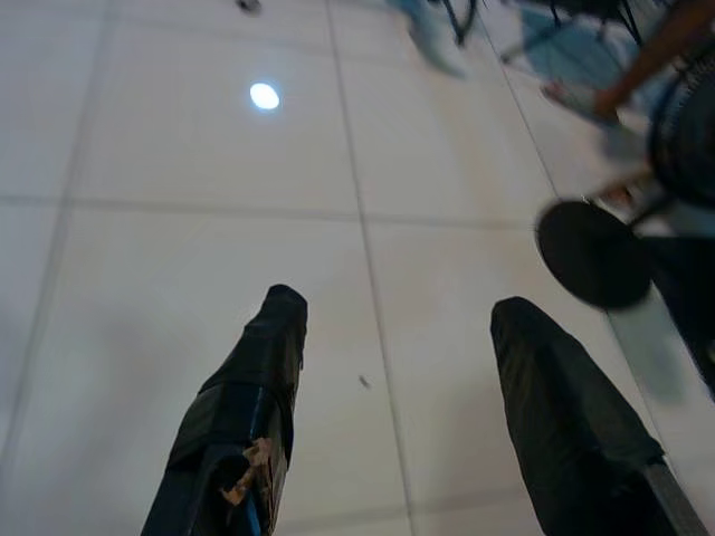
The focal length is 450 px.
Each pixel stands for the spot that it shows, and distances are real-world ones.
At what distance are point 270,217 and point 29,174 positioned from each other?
454 millimetres

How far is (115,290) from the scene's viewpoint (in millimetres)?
788

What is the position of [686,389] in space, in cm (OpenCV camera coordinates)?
(69.2, 26.4, 95.4)

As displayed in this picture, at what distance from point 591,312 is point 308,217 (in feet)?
2.15

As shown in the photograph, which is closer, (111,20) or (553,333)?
(553,333)

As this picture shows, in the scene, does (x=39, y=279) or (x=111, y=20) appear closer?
(x=39, y=279)

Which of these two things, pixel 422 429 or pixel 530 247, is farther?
pixel 530 247

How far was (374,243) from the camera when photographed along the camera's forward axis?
95.3 centimetres

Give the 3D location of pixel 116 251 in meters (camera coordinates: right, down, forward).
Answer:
(-0.440, -0.023, 0.819)

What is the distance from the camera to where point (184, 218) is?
2.868ft

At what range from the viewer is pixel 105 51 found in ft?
3.41

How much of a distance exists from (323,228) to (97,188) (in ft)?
1.45

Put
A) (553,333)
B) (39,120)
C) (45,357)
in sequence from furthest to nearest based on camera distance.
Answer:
(39,120), (45,357), (553,333)

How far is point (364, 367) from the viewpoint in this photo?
82.3 centimetres

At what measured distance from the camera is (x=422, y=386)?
83.4 cm

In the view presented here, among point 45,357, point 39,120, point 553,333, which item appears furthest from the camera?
point 39,120

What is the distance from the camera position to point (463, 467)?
2.608ft

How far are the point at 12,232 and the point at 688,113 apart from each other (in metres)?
1.24

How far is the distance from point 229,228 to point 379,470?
522 millimetres

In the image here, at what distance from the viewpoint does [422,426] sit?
806 mm

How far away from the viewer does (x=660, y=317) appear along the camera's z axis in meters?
1.04

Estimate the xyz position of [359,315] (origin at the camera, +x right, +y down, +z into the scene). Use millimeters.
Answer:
(1, 98, 866)
